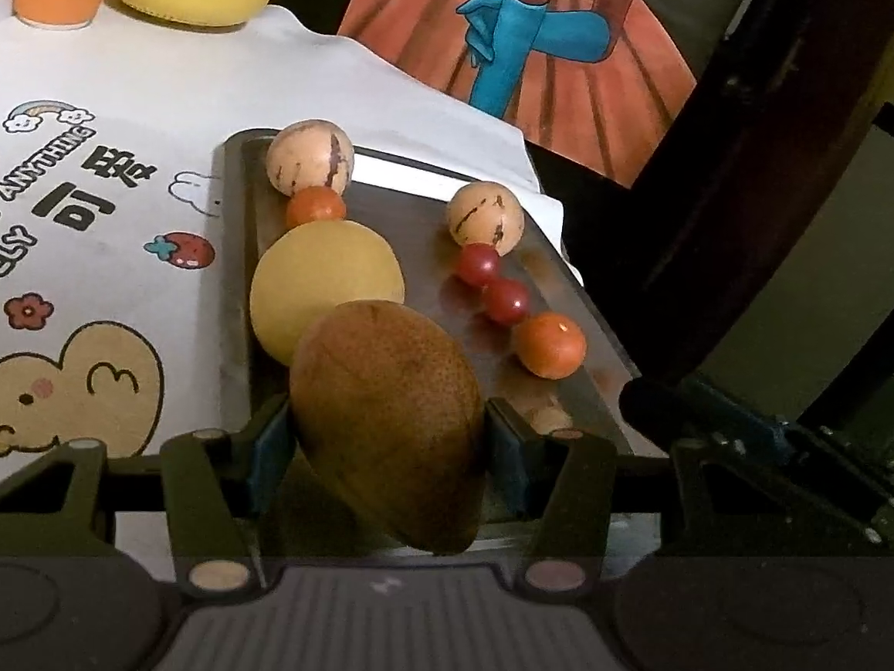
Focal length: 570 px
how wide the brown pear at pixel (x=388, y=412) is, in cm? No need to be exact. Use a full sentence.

From the image, the width of the brown pear at pixel (x=388, y=412) is estimated at 5 centimetres.

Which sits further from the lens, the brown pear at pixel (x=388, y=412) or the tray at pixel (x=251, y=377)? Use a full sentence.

Between the tray at pixel (x=251, y=377) and the brown pear at pixel (x=388, y=412), the greater distance from the camera belongs to the tray.

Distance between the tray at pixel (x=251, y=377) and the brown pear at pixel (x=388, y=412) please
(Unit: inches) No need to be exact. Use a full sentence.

The distance from the tray at pixel (x=251, y=377) to the brown pear at pixel (x=388, y=412) is 3 inches.

